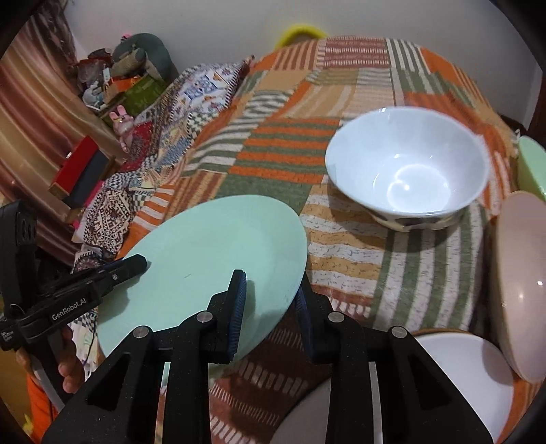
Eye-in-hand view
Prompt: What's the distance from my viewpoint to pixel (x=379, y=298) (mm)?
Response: 128 millimetres

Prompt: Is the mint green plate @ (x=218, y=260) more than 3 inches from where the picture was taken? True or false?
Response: true

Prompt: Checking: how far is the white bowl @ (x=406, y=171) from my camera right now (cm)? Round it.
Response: 17 centimetres

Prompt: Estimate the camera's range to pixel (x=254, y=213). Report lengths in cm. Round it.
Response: 17 centimetres

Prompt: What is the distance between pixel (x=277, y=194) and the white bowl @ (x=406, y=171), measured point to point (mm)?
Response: 136 millimetres

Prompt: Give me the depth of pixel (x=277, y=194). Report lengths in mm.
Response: 214 millimetres

